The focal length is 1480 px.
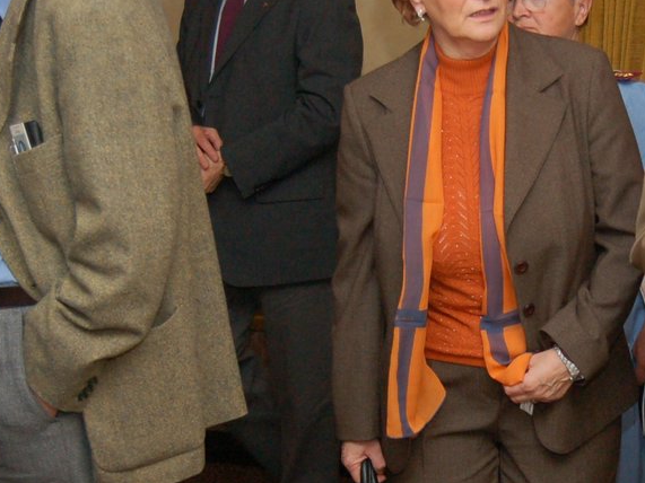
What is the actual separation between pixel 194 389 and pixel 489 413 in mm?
604

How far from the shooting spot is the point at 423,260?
286 cm

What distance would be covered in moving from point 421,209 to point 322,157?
174cm

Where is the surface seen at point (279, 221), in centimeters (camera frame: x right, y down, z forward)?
(-13, -6, 456)

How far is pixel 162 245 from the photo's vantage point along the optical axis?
8.08 ft

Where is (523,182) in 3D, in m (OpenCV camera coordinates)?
(0.39, -0.12, 2.85)

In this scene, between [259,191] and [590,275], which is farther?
[259,191]

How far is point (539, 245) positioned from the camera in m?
2.86

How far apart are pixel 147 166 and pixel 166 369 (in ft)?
1.19

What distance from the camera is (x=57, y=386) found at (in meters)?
2.49

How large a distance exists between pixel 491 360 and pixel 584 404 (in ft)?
0.72

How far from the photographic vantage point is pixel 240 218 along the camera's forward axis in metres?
4.58

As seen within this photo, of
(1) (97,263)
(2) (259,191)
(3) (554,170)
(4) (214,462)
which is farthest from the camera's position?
(4) (214,462)

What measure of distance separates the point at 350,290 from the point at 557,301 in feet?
1.34

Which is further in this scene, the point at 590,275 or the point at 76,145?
the point at 590,275

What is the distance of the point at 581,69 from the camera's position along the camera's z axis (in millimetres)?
2934

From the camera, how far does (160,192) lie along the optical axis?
2468 millimetres

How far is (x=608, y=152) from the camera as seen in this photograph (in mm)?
2916

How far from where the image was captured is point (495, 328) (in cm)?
287

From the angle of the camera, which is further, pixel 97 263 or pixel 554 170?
pixel 554 170

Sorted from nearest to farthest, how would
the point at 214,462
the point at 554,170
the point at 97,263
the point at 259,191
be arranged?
the point at 97,263, the point at 554,170, the point at 259,191, the point at 214,462

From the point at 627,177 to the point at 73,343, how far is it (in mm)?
1146

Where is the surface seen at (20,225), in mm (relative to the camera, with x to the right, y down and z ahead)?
(-487, -23, 2537)
